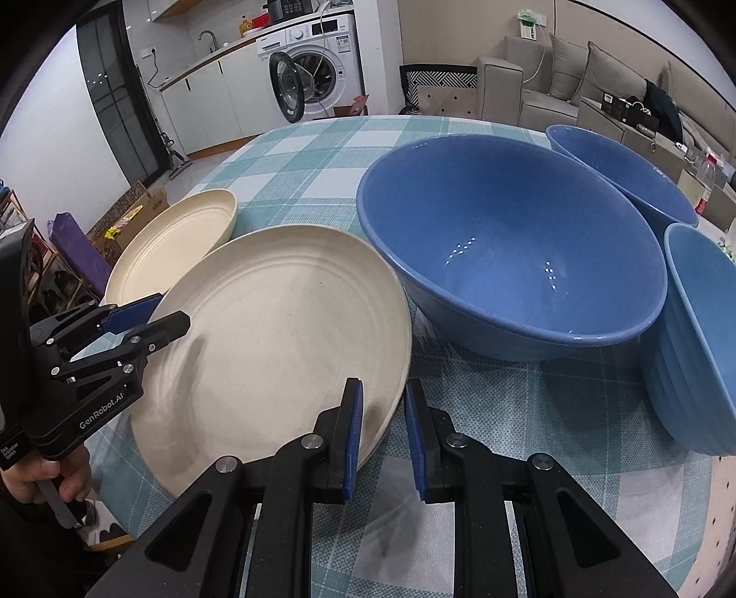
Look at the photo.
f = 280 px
Query: From the camera, how far is the surface at (266,319), in inches? No need to be exact.
Result: 7 in or so.
Query: In terms of distance from the camera, does the surface at (336,237) exceed the surface at (556,105)?
Result: nope
Query: Of the surface at (255,322) and the surface at (385,486), which sits deeper in the scene?
Result: The surface at (255,322), it's more distant.
Query: How far is the surface at (259,374) from me, looking through this camera, in inches? No need to be exact.
Result: Close to 7 in.
Query: Please estimate how far the surface at (295,311) lies from the surface at (385,486). I need it in inches. No need to be exact.
Result: Looks like 5 in.
Query: how far the surface at (336,237) from the surface at (556,105)
I need it in inches. No need to be exact.
Result: approx 61 in
